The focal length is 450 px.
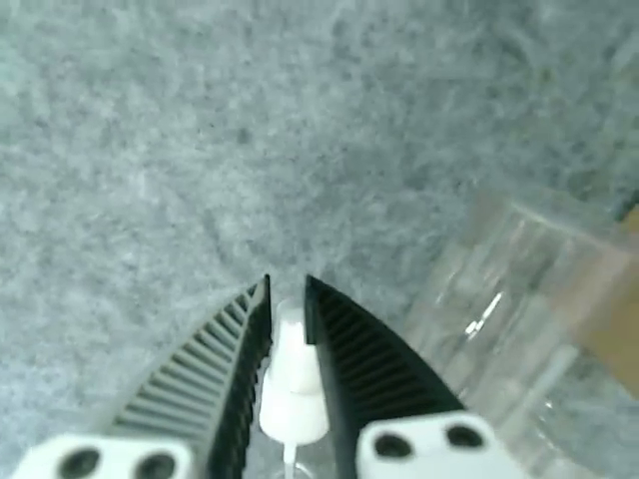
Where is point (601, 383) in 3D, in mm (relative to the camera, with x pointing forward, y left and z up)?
(163, -102, -51)

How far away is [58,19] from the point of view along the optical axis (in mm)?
117

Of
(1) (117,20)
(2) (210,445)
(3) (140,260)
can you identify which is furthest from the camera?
(3) (140,260)

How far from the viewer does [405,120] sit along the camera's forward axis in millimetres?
127

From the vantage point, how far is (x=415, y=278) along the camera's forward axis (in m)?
0.144

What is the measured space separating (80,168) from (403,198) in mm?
94

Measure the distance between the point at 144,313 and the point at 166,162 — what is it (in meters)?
0.050

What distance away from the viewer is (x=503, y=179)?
13.4 cm

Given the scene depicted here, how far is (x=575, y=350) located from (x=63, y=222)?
0.172 m

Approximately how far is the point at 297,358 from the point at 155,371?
1.85 inches

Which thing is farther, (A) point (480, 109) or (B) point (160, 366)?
(A) point (480, 109)

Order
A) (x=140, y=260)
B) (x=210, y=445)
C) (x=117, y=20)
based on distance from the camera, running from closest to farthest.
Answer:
(x=210, y=445) < (x=117, y=20) < (x=140, y=260)

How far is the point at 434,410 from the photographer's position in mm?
86

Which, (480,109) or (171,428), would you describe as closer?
(171,428)

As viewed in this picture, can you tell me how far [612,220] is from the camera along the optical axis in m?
0.139

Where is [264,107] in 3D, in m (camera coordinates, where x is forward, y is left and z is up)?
(0.125, 0.016, 0.038)

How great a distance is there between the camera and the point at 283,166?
0.131m

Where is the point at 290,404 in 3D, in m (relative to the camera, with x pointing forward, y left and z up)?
(0.136, 0.009, -0.049)

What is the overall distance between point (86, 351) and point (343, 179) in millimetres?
102

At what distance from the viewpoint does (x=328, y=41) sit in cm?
12.0

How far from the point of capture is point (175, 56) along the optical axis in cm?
12.0

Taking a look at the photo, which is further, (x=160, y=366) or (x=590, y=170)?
(x=590, y=170)
